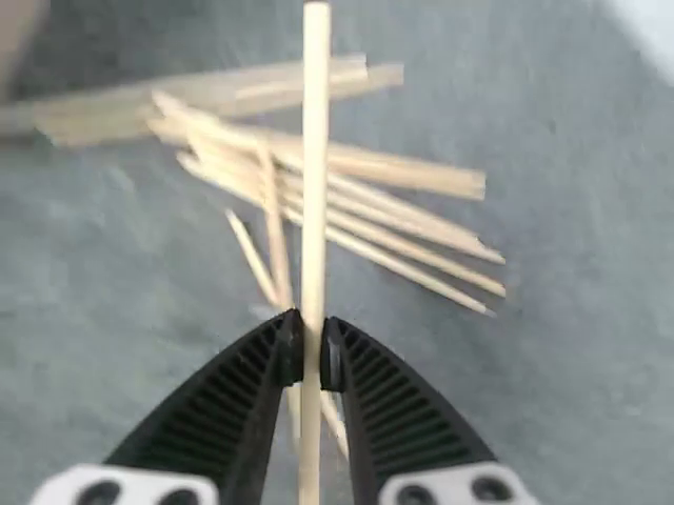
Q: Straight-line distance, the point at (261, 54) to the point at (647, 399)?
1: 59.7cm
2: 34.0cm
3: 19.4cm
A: 2
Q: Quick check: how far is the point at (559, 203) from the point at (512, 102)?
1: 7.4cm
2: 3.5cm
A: 1
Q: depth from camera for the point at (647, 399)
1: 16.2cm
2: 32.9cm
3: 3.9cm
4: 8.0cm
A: 2
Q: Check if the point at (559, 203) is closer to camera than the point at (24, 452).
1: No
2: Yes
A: 1
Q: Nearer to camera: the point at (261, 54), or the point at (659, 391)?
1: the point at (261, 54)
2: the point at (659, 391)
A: 1
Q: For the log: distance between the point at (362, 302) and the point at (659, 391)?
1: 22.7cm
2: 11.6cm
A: 1
